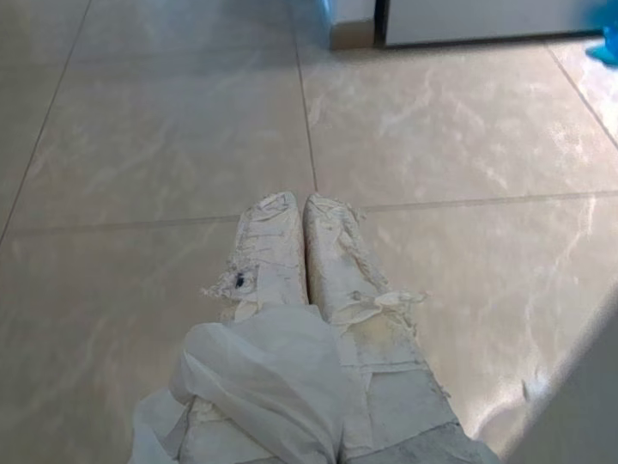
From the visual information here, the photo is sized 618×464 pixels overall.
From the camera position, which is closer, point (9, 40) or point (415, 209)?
point (415, 209)

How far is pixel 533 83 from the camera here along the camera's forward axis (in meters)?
1.346

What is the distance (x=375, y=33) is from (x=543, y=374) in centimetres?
94.3

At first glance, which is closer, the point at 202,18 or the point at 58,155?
the point at 58,155

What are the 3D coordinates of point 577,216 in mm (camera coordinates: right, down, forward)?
(483, -28, 1063)

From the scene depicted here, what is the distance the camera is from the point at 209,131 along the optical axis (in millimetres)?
1235

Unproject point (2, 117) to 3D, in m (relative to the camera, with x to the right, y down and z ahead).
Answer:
(-0.745, -0.278, 1.277)

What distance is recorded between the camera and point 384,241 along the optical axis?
100.5 centimetres

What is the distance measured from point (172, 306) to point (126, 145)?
0.462 meters

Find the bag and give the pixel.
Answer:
[258, 389]

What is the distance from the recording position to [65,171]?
114.5 centimetres

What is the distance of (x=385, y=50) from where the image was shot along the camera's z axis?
1.451m

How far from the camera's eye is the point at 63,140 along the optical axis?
121.4cm

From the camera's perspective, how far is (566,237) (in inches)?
40.45

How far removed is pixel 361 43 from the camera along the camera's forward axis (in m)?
1.449

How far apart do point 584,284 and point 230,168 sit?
0.679 m

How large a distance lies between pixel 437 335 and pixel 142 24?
48.51 inches
